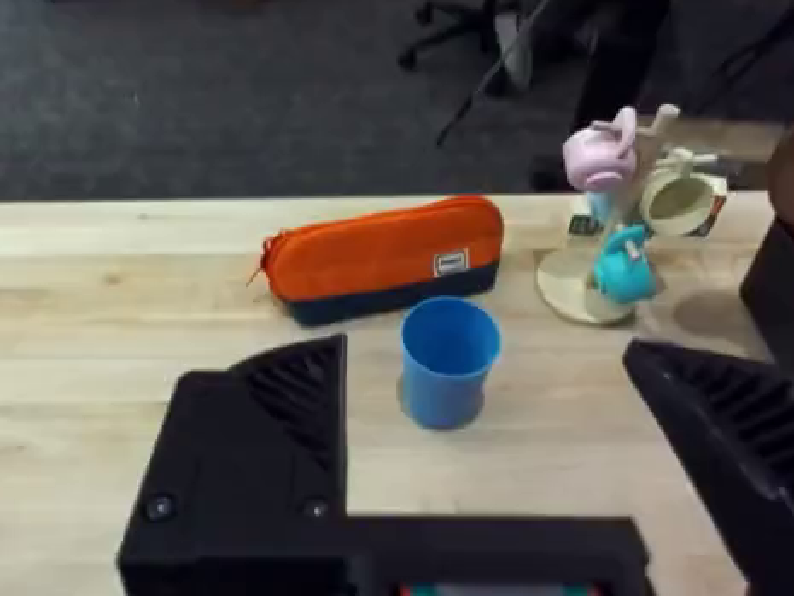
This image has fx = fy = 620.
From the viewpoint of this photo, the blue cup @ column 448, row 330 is 52.1 cm away.
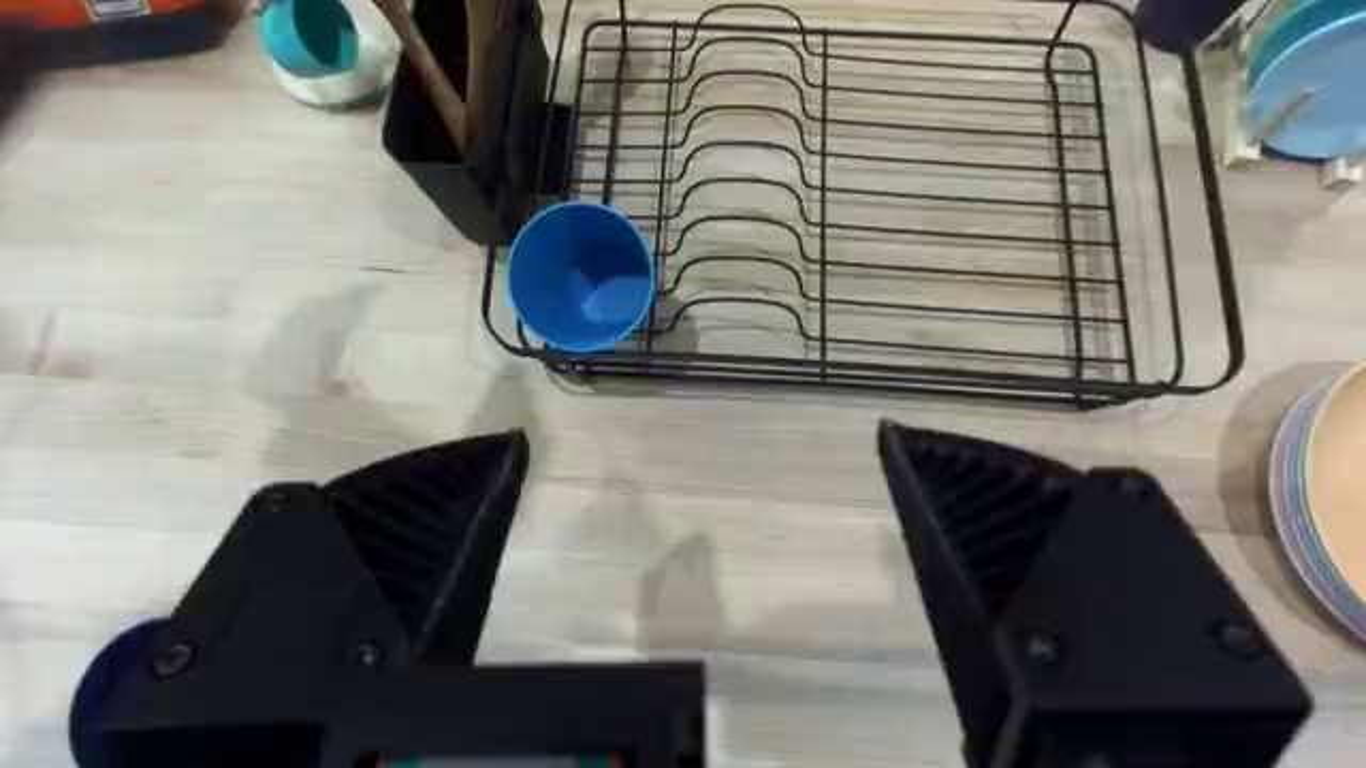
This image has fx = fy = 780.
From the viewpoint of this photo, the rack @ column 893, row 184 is 53.5 cm away.
